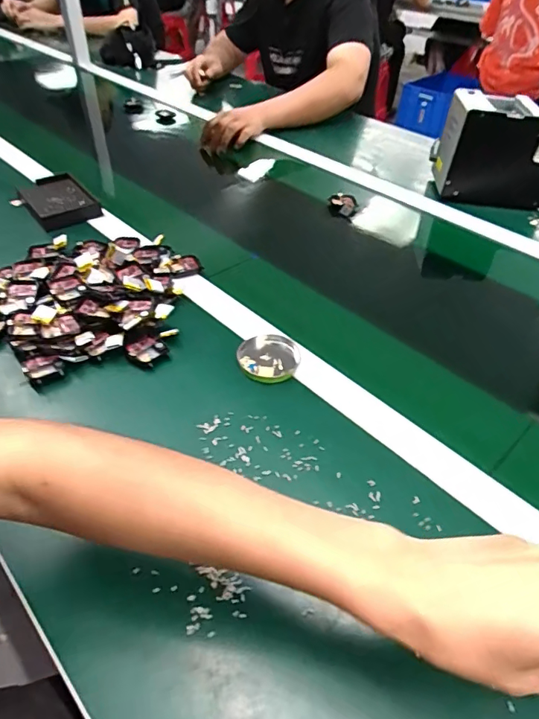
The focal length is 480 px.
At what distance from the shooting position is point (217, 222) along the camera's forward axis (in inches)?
35.99

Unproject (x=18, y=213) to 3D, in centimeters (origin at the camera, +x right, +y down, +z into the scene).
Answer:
(-39.2, -22.8, 74.2)

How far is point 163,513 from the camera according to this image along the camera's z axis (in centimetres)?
25.5

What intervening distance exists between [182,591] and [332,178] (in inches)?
28.52

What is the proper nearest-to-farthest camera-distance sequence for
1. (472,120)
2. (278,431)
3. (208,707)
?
1. (208,707)
2. (278,431)
3. (472,120)

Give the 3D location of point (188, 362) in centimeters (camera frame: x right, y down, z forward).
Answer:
(-8.5, 0.4, 50.0)

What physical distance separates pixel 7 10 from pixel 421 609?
182.3cm

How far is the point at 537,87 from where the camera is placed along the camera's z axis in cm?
224.7

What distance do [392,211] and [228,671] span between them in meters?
0.684

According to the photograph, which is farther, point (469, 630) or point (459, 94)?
point (459, 94)

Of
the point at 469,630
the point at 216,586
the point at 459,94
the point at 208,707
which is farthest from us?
the point at 459,94

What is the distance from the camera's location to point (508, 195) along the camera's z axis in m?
0.785

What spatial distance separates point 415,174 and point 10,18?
130.0 cm

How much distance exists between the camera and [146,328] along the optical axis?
511 mm

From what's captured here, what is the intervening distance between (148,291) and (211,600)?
13.11 inches

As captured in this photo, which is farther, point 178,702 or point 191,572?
point 191,572

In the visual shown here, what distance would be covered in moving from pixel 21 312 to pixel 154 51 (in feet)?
3.618

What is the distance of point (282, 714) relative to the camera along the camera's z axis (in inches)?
11.39

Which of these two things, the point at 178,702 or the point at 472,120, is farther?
the point at 472,120

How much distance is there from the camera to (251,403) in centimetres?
46.2

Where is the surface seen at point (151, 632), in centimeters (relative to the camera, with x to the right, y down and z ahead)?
(-8.0, 18.5, 32.2)

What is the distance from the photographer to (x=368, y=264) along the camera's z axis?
34.26 inches

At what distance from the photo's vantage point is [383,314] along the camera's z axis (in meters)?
0.989
